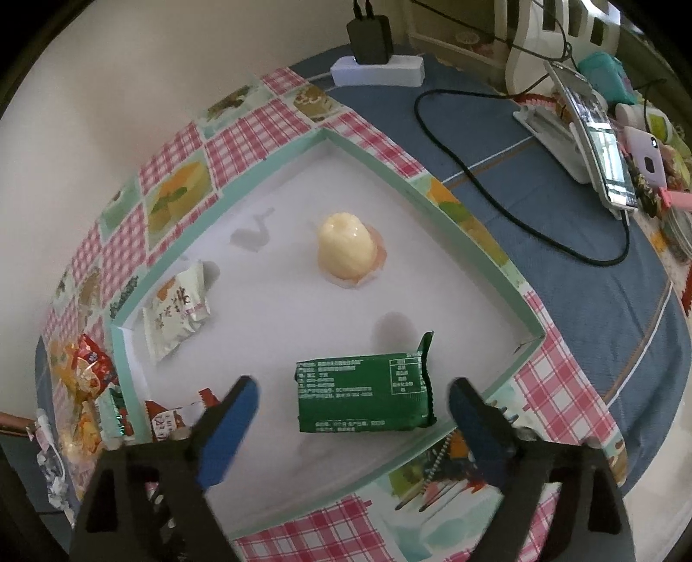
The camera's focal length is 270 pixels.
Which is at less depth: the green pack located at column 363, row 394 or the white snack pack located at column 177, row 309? The green pack.
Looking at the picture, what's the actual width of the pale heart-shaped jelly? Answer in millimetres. About 41 millimeters.
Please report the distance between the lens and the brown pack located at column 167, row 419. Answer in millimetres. About 152 millimeters.
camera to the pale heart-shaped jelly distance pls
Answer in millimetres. About 150 millimeters.
